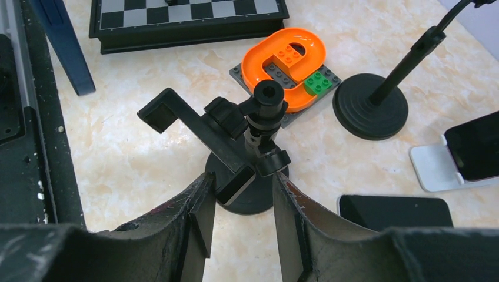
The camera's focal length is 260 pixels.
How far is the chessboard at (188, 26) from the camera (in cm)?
42.0
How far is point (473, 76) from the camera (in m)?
0.429
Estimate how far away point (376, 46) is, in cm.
44.6
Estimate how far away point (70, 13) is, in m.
0.453
